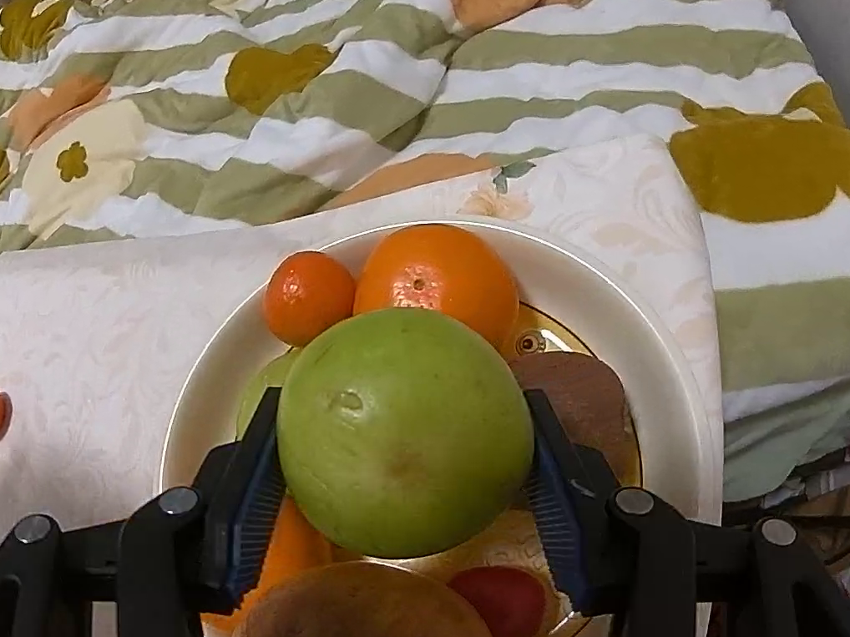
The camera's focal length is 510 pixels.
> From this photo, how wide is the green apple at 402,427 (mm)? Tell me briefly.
roughly 48 mm
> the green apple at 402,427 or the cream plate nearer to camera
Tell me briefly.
That's the green apple.
